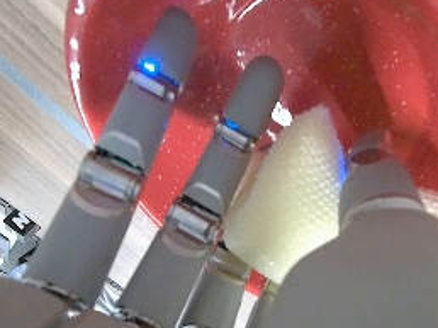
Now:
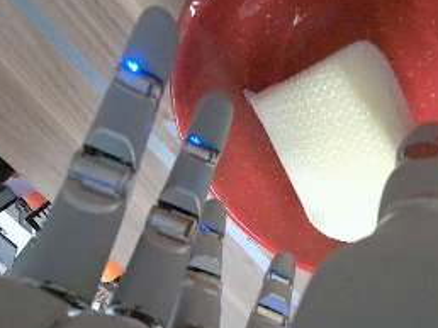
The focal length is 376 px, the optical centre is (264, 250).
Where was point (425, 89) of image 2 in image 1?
[393, 95]
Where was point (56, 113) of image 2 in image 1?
[0, 123]
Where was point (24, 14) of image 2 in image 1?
out of view
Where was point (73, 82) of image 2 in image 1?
[9, 91]
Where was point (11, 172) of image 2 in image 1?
out of view
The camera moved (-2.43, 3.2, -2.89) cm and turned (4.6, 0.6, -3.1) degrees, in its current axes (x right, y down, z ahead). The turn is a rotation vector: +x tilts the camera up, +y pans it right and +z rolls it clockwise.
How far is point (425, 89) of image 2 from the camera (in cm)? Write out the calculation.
Same point in image 1: (393, 95)
Lens distortion: small, but non-square pixels can throw off triangulation
Depth: about 17.5 cm
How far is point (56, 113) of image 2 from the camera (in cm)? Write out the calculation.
Same point in image 1: (0, 123)
Lens distortion: small, but non-square pixels can throw off triangulation
Depth: about 33.2 cm
